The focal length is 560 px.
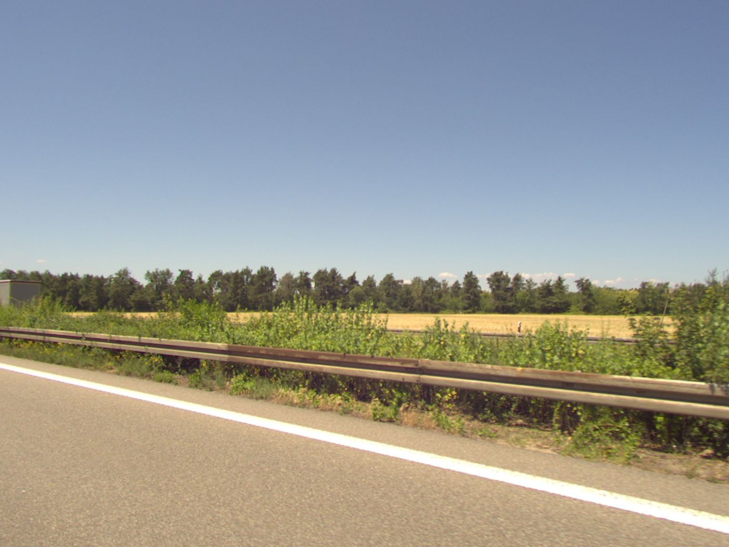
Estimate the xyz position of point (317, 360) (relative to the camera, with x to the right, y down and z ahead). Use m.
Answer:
(-0.69, 1.25, 8.12)

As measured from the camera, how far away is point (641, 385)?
5240mm

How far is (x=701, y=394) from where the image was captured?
197 inches

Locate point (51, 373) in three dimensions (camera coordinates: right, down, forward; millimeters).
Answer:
(-6481, 2017, 11319)

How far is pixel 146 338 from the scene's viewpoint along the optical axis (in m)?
11.4

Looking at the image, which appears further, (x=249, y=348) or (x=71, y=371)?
(x=71, y=371)

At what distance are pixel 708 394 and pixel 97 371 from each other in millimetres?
11119

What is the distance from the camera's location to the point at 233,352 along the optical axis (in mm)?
9454

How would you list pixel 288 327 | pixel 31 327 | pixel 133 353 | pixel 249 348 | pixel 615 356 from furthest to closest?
1. pixel 31 327
2. pixel 133 353
3. pixel 288 327
4. pixel 249 348
5. pixel 615 356

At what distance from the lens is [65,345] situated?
13987mm

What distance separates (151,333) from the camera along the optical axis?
11671mm

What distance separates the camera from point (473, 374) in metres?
6.49

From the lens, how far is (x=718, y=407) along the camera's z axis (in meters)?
4.88

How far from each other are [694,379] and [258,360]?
614cm

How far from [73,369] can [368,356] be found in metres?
7.71

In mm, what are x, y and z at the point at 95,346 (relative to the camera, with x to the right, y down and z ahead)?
(-6136, 1616, 12504)

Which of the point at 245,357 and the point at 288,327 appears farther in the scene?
the point at 288,327

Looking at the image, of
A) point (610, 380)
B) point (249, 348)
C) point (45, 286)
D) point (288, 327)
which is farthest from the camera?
point (45, 286)

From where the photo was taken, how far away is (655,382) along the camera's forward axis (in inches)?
205

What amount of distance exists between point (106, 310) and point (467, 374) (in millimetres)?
12294

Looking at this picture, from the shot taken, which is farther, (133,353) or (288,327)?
(133,353)

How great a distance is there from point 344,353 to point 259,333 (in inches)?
92.9

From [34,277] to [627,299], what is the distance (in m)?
53.6
